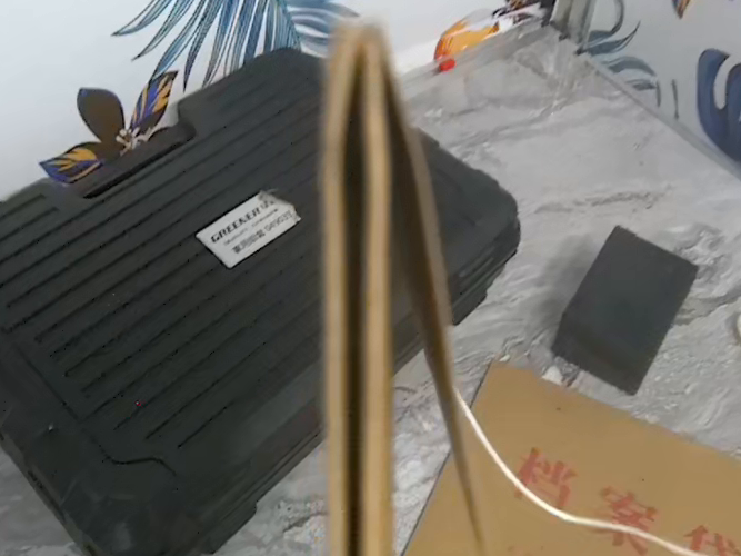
### If the right half of the photo were blacked out, could you still see the part of the black tool case located at (x=136, y=361)?
yes

### If you counted objects on each side of the photo's vertical midline, which side's count, left or right, would include the black tool case located at (x=136, y=361)?
left

